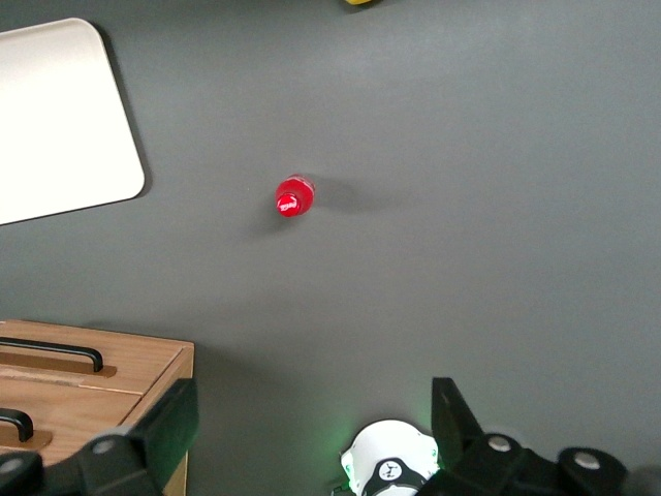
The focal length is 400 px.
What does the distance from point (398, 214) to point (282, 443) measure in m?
0.492

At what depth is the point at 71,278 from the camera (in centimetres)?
67.3

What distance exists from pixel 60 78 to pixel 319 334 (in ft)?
1.883

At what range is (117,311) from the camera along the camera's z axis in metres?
0.689

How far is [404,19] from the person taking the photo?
0.585 meters

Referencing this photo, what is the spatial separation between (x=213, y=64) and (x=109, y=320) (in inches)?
18.37

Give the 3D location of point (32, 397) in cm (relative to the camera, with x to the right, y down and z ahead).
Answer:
(-38.8, 19.1, 50.6)

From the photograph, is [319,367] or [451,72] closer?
[451,72]

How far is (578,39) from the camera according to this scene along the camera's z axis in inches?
23.51

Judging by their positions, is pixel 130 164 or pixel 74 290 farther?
pixel 74 290

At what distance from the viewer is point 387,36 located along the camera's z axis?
0.590m

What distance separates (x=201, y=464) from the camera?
0.773m

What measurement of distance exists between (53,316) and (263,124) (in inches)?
19.65

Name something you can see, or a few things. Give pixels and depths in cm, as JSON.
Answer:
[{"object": "coke bottle", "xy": [294, 195], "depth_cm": 47.5}]

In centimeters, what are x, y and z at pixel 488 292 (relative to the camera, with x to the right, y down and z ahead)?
(26.8, 7.8, 69.6)

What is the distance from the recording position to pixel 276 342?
0.711 metres

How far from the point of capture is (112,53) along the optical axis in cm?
58.6

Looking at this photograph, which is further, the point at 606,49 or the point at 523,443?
the point at 523,443
